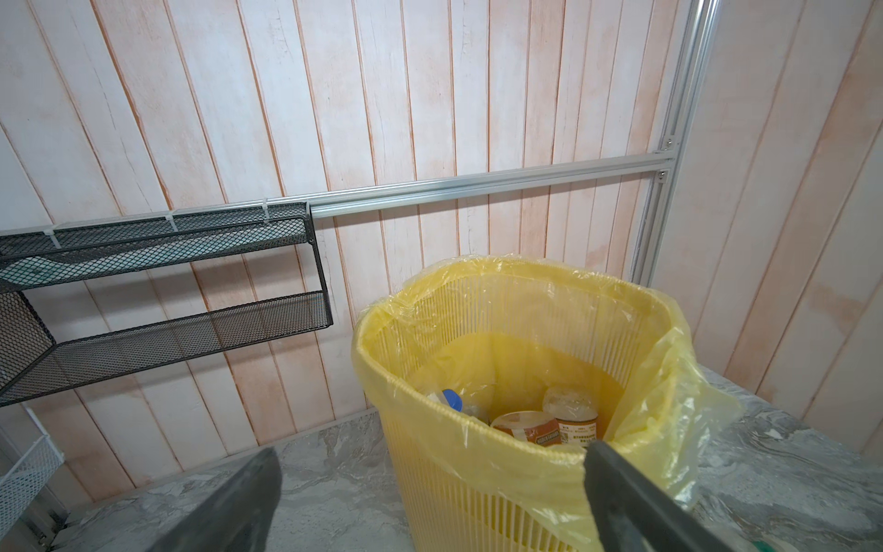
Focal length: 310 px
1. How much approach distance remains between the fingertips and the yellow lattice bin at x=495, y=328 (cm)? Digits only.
28.8
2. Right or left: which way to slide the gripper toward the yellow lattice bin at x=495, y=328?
right
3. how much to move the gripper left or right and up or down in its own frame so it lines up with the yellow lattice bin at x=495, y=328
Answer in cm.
right 8.3, down 15.6
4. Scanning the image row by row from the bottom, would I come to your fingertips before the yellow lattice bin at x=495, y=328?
yes
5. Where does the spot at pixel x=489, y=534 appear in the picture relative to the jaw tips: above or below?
below
